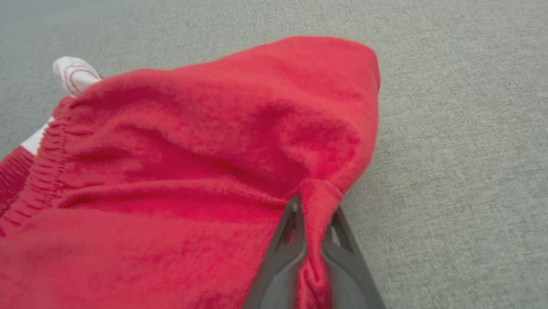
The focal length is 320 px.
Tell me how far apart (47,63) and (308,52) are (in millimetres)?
236

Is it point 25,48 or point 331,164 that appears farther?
point 25,48

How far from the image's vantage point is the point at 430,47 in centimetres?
19.2

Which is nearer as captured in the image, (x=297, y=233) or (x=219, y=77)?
(x=297, y=233)

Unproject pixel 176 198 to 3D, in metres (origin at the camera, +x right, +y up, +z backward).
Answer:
(-0.037, -0.017, -0.123)

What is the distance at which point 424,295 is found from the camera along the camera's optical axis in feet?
0.330

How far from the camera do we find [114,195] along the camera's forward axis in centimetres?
12.8

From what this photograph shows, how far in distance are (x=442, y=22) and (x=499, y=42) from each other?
0.040 meters

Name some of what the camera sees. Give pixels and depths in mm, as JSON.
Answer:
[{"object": "garment", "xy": [162, 207], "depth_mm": 123}]

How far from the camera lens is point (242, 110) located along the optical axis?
0.106 meters

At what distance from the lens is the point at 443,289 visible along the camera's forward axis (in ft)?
0.329

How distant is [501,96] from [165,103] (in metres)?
0.159

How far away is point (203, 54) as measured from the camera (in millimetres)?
225

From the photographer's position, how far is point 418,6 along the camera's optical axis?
0.751 ft

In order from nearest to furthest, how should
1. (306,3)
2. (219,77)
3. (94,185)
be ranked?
(219,77) → (94,185) → (306,3)

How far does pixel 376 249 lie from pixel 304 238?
49 mm

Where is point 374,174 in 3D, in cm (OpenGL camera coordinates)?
(4.5, -0.9, -13.8)

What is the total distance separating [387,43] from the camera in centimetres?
20.1
